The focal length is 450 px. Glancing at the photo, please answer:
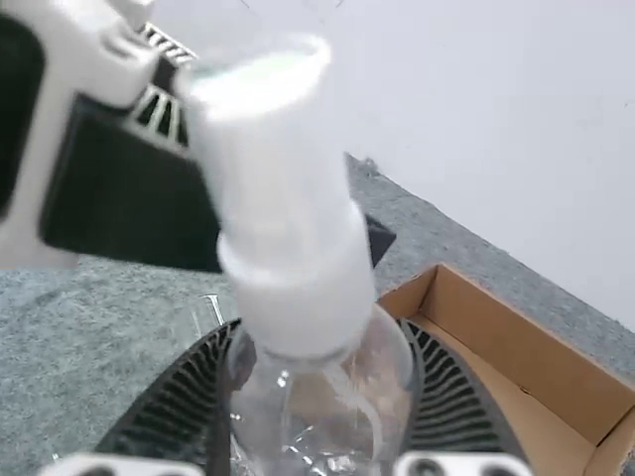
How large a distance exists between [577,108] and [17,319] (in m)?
0.502

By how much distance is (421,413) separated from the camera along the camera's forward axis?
0.092m

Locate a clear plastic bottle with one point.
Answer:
(317, 417)

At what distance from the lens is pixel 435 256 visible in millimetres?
480

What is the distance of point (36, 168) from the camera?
0.072m

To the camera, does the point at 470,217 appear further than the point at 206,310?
Yes

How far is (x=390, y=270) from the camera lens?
43.7 cm

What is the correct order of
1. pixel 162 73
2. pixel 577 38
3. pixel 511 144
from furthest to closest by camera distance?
pixel 511 144, pixel 577 38, pixel 162 73

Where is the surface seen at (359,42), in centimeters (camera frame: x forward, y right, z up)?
(62.3, 4.6, 27.3)

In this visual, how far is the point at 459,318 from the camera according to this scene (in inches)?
14.13

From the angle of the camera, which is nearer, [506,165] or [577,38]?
[577,38]

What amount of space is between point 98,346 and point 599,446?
34.1 cm

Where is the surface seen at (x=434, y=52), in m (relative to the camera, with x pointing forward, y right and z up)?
(0.542, 0.130, 0.226)

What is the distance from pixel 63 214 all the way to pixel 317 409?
6.0cm

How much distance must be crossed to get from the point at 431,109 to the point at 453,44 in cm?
7.8

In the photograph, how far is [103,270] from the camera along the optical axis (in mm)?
343

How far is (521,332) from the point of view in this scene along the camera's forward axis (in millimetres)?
329

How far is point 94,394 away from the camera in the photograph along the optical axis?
25.7 centimetres
